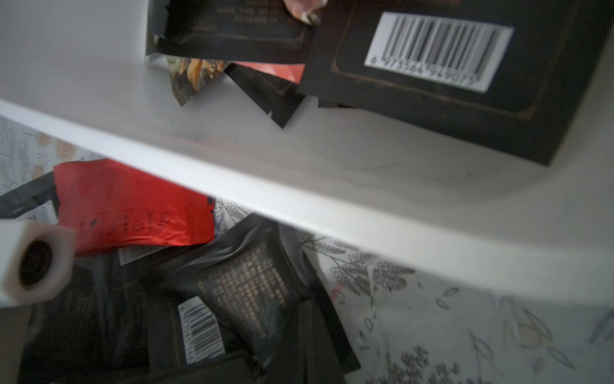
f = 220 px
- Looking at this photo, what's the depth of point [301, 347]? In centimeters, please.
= 6.9
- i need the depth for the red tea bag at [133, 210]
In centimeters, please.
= 11.3
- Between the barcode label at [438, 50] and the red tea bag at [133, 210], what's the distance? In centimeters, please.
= 14.7
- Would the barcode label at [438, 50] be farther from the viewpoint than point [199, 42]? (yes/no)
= no
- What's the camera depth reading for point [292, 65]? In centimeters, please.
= 8.7
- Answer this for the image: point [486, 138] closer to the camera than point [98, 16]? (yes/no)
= yes
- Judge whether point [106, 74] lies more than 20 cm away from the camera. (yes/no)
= no
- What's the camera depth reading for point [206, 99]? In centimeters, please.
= 12.7
